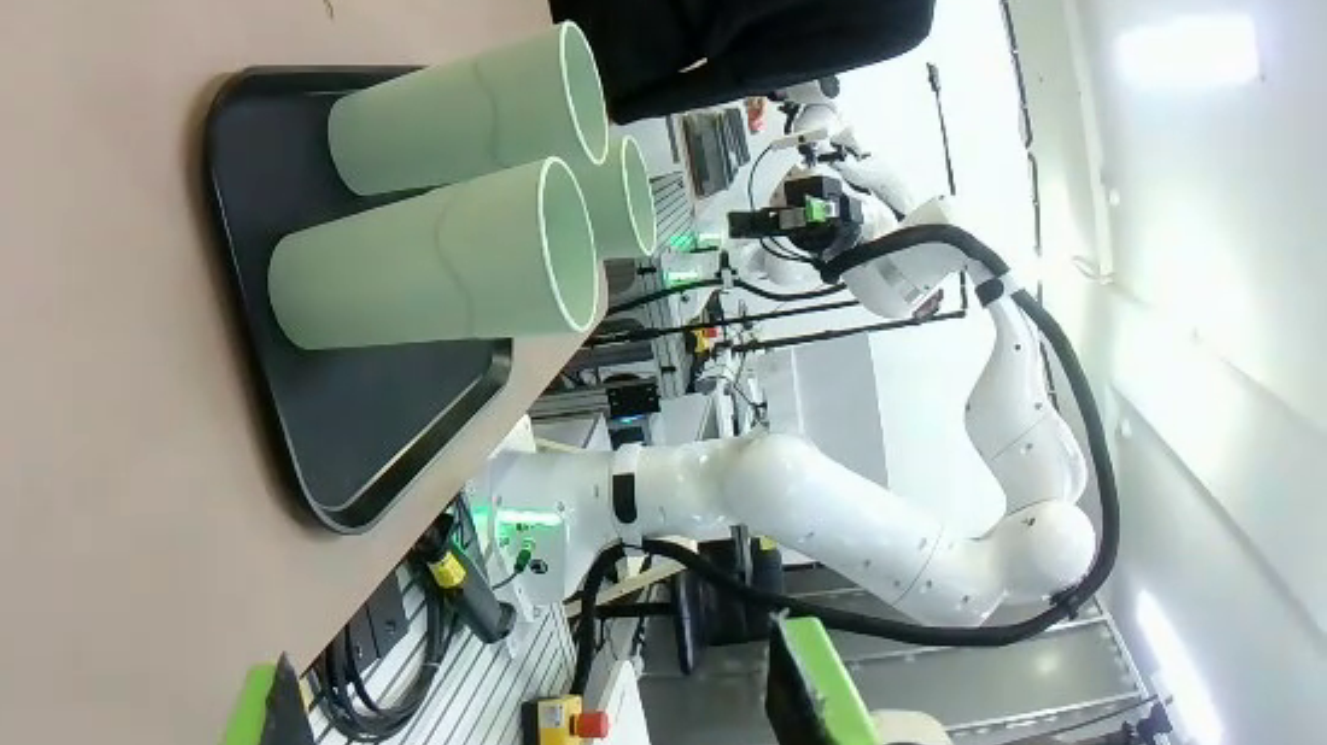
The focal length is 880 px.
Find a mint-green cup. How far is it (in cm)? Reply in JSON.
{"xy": [515, 104], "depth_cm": 46.8}
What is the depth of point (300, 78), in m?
0.472
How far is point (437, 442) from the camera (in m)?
0.586
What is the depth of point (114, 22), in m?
0.349
